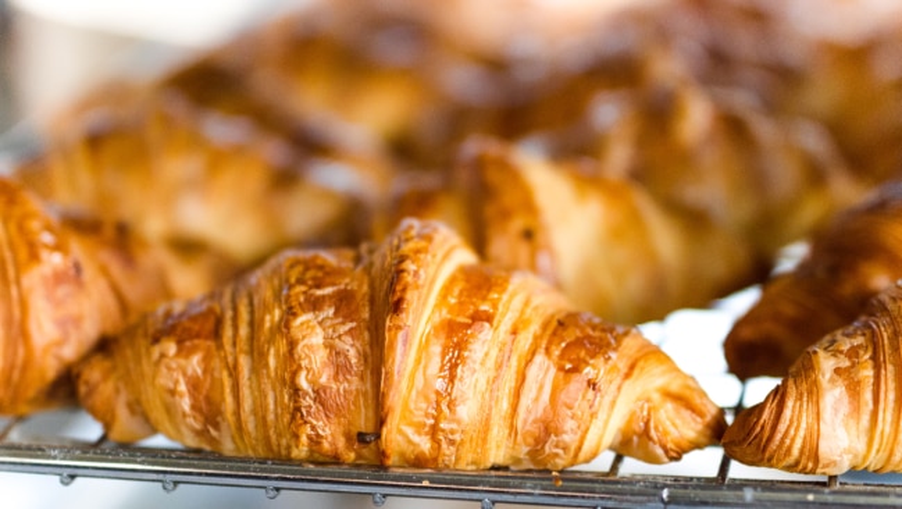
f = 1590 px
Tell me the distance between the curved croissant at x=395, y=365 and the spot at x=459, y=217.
About 3.9 in.
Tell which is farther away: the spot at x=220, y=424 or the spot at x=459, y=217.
The spot at x=459, y=217.
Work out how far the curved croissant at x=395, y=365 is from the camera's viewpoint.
About 14.0 in.
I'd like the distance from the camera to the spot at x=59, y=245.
About 16.4 in.
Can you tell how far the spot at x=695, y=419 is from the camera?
About 14.4 in.
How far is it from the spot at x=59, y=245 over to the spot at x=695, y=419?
About 6.8 in.
